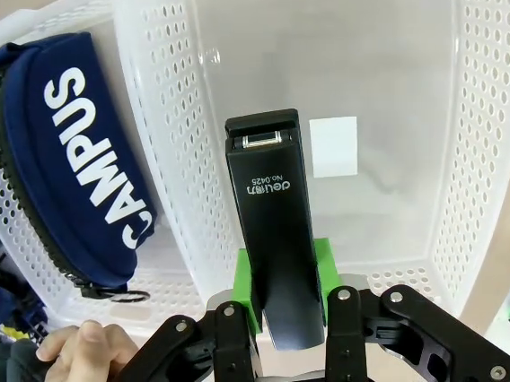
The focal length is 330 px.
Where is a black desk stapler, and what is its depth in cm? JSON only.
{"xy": [276, 221], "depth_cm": 12.1}
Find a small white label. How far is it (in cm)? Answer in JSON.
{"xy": [335, 145], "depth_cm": 24.5}
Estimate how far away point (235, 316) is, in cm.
10.1
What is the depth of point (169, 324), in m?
0.098
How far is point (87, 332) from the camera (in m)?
0.155
